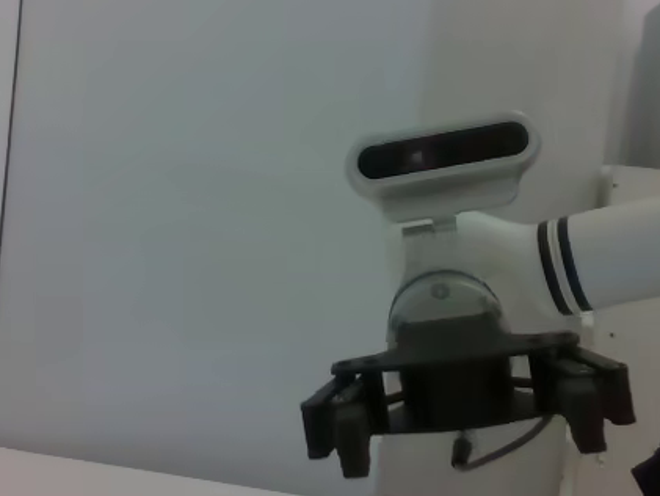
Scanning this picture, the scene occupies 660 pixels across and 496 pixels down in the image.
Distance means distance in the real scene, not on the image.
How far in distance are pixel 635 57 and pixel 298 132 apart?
104.91 inches

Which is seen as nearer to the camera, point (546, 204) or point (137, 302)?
point (137, 302)

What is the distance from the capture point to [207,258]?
0.960m

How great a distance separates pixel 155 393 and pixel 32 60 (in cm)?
35.8

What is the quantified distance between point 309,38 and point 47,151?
28.8 centimetres

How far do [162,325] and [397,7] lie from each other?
40.0 cm

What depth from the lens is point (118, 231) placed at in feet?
3.127

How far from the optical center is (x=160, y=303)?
3.140 ft

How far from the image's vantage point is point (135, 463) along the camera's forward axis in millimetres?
943

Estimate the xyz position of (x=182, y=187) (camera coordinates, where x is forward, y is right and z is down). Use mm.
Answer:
(957, -149, -61)

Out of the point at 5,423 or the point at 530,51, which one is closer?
the point at 5,423

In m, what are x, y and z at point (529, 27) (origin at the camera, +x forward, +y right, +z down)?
(1.958, 0.401, -0.447)

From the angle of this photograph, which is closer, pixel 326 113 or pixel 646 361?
pixel 326 113

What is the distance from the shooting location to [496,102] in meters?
1.958

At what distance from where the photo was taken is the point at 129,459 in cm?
94.2

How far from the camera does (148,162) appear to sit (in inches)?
37.59

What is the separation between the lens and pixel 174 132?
3.142ft

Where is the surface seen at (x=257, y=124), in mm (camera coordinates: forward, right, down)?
(962, -73, -125)

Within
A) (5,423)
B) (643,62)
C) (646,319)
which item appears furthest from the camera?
(643,62)

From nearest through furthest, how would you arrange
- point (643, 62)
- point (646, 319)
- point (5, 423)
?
point (5, 423), point (646, 319), point (643, 62)

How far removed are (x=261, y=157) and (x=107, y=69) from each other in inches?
7.05

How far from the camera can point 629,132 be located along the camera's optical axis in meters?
3.338

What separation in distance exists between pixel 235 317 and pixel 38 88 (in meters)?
0.306
